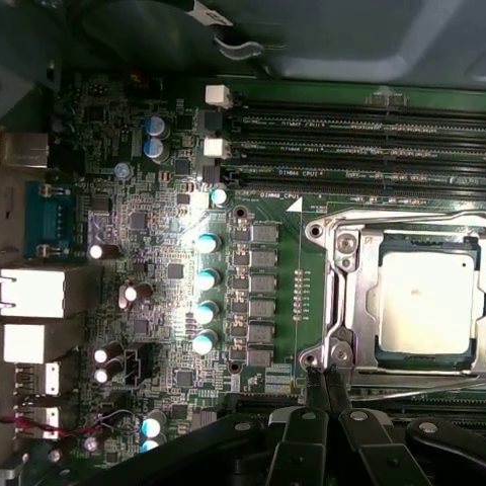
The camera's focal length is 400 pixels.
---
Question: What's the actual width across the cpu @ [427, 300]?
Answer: I'd say 1.6 in.

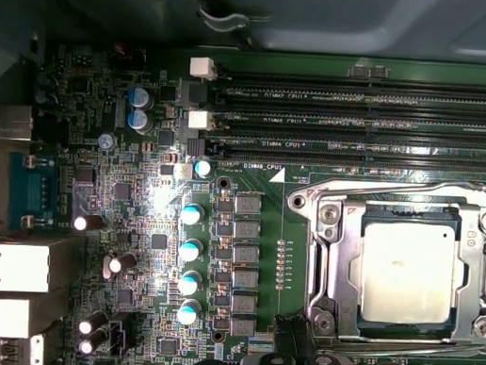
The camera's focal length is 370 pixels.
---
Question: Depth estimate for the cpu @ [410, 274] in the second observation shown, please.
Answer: Maybe 6.2 in.

